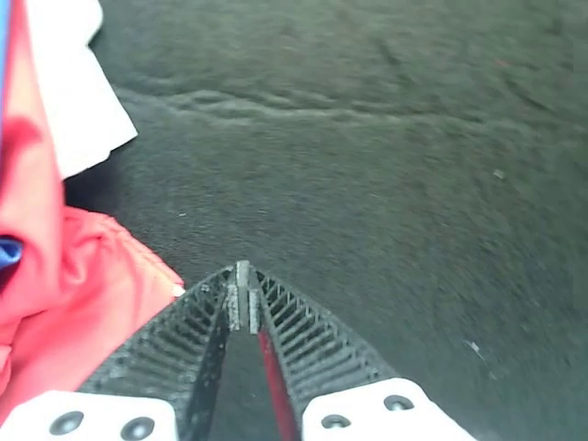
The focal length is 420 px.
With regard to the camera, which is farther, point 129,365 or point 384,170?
point 384,170

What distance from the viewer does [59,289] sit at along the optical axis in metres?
0.156

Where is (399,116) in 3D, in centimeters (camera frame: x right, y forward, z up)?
(5.1, 18.6, 4.3)

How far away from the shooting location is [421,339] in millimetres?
207

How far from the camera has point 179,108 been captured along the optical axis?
181 millimetres

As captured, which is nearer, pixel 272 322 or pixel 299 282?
pixel 272 322

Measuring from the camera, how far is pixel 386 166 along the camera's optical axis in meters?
0.190

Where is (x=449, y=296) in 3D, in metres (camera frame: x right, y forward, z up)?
(0.080, 0.203, -0.040)

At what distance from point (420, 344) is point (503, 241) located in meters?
0.064

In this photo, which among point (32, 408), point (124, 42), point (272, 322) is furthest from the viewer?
point (124, 42)

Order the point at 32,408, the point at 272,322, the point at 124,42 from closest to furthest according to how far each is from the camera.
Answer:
1. the point at 32,408
2. the point at 272,322
3. the point at 124,42

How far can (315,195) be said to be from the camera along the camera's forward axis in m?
0.191

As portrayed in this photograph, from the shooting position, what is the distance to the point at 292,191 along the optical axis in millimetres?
190

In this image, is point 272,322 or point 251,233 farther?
point 251,233

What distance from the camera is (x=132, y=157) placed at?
184 mm

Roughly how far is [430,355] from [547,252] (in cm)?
7.5

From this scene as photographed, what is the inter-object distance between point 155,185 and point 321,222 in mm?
77

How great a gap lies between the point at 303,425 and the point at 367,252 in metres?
0.130

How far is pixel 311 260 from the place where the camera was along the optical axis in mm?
197

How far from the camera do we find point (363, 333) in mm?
205

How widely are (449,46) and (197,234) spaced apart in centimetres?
13.9

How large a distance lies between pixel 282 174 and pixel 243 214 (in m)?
0.026

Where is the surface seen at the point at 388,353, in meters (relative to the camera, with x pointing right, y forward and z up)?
(0.052, 0.208, -0.069)
